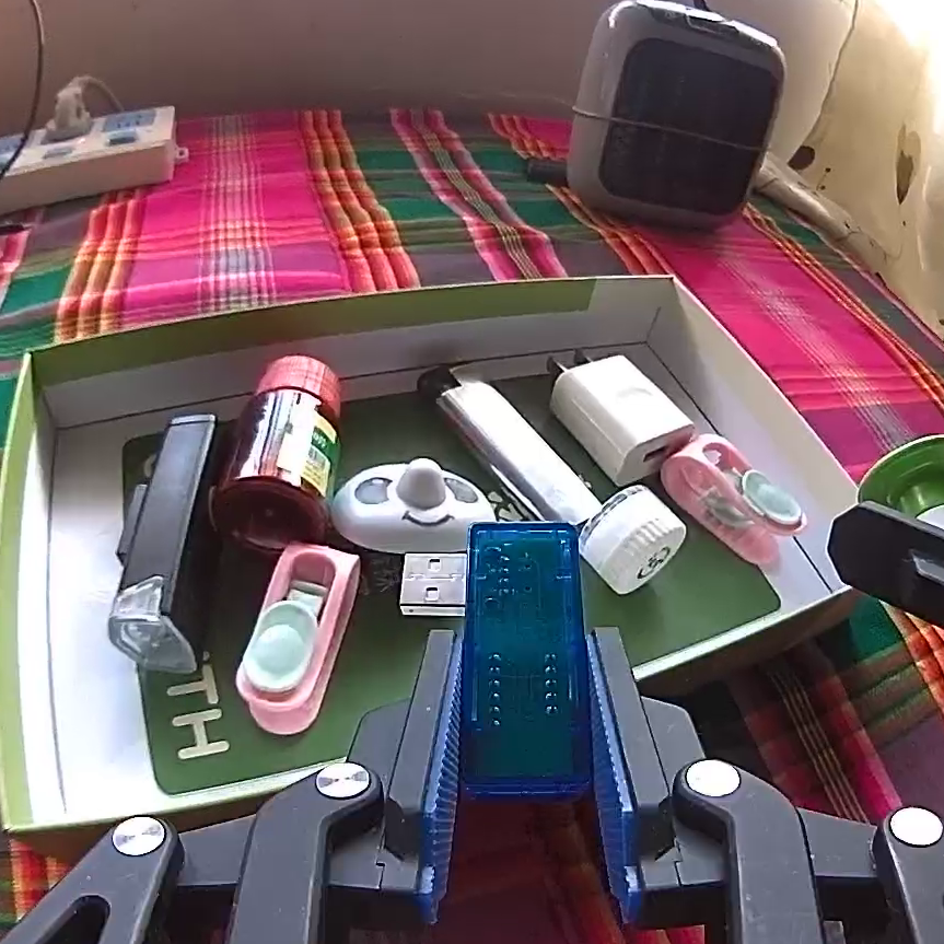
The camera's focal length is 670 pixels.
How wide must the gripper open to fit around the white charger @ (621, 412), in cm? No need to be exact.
4

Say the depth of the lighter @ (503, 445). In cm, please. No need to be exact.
21

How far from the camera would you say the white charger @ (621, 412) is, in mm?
217

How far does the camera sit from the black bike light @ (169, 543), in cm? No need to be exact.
14

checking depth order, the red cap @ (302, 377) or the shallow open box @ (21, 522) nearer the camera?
shallow open box

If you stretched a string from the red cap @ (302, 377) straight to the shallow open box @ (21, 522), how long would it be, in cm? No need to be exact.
9

